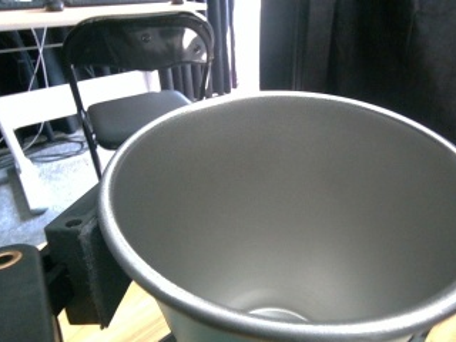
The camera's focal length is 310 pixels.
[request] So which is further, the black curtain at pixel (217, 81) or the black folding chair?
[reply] black curtain
